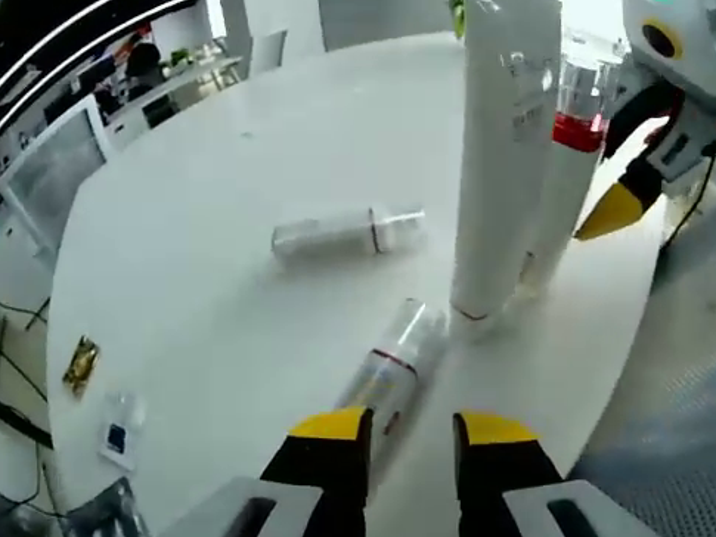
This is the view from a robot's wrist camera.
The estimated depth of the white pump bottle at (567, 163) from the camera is 11.4 centimeters.
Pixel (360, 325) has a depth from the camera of 20.9 centimeters.
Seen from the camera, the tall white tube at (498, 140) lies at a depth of 8.2 centimeters.
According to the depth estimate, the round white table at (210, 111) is 69.6 centimeters from the camera.
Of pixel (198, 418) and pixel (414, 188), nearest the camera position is pixel (198, 418).
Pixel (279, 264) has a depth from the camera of 26.0 centimeters.
